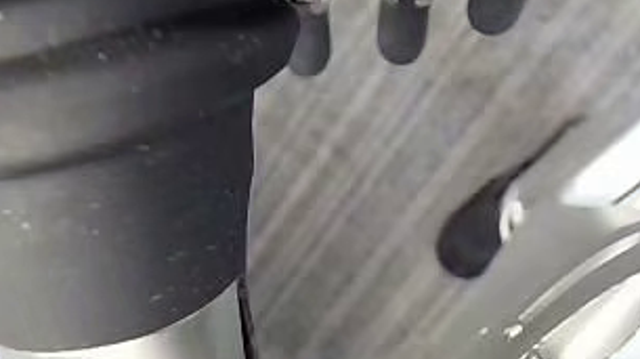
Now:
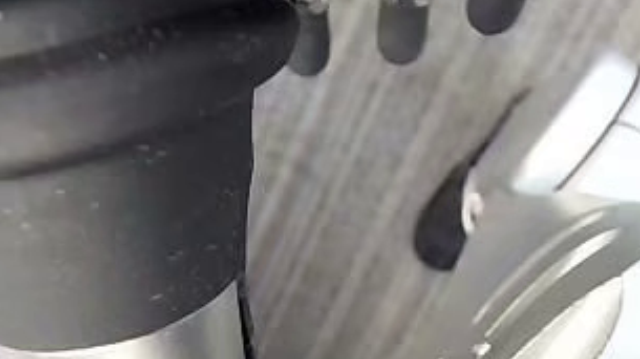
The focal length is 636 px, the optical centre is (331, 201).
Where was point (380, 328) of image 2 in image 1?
[387, 322]
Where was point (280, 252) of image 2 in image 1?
[303, 230]
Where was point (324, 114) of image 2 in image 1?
[374, 101]
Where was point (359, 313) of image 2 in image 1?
[369, 304]
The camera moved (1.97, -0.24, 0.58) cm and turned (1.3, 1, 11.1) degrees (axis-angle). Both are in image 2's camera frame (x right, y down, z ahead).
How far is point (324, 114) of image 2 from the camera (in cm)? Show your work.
In image 1: (374, 101)
Lens distortion: small
Corrected for the turn = (374, 101) rotated by (-1.3, -1, -11.1) degrees = (344, 110)
Disparity in x = 344 - 324 = 20 px
Pixels from centre = 344 - 331 = 13 px
Depth = (focal length × move right - pixels from centre × move ahead) / disparity = (636 × 1.97 - 13 × 0.58) / 20 = (1252.92 - 7.54) / 20 = 1245.38 / 20 = 62.3 cm
